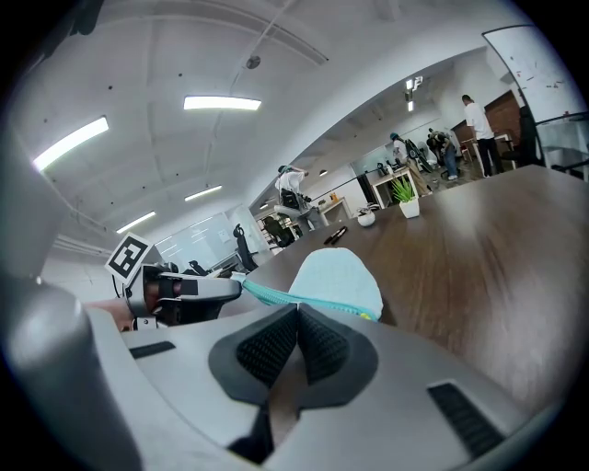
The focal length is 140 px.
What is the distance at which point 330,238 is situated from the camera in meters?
0.53

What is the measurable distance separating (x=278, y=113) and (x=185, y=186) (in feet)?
12.06

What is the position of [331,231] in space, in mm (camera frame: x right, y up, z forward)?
(161, 24, 660)

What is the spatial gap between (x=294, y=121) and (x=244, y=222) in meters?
4.13

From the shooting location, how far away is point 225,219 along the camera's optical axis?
504.8 centimetres

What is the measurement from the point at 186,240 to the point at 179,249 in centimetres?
40.5

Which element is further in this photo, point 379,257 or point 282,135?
point 282,135

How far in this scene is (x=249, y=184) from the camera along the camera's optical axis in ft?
15.73

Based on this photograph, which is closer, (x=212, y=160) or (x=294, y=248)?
(x=294, y=248)

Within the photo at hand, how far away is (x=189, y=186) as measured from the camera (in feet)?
12.70

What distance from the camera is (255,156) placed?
12.832 feet

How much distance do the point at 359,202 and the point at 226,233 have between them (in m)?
4.64

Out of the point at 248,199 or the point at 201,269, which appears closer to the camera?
the point at 201,269

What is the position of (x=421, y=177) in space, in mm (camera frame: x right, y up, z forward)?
(2505, 1214, 2163)

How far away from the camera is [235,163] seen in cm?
431.5

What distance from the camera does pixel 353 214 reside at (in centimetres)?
283.4

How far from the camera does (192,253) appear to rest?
13.438 ft

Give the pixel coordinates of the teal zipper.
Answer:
[276,296]
